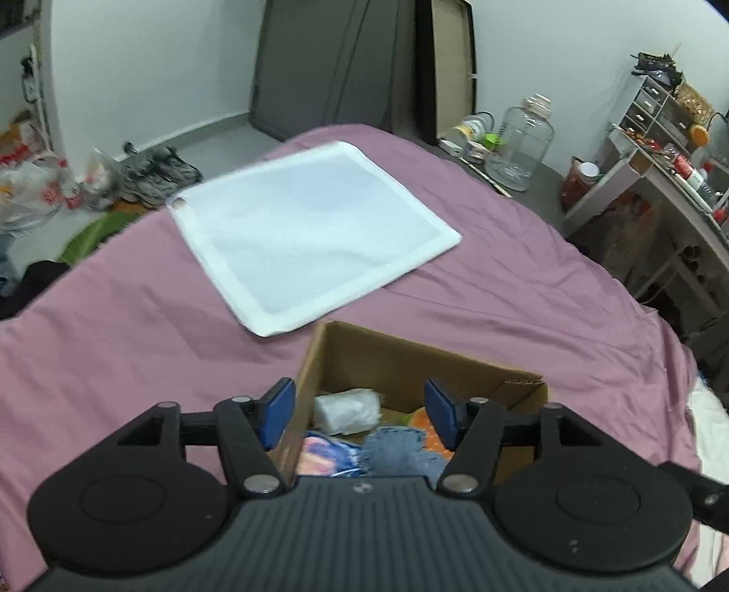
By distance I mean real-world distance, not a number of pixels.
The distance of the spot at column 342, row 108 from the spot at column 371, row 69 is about 8.3 inches.
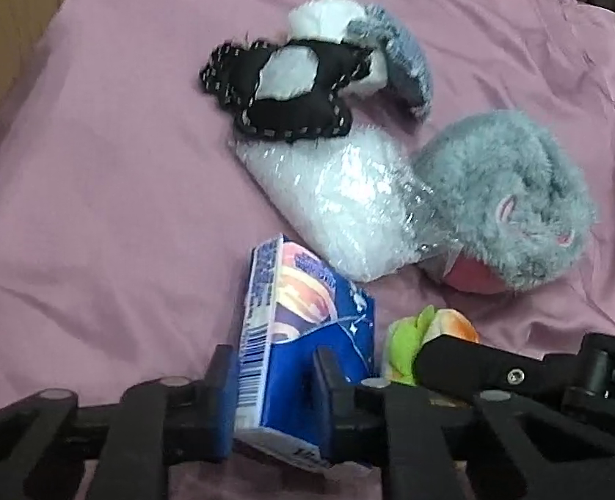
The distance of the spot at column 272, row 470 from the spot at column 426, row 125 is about 7.5 inches.
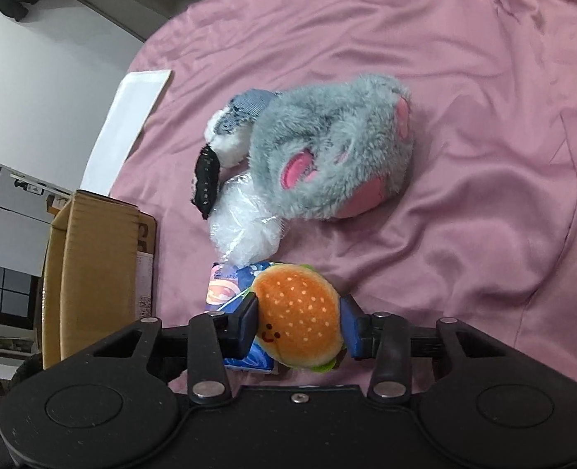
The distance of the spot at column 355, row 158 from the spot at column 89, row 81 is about 66.4 inches.
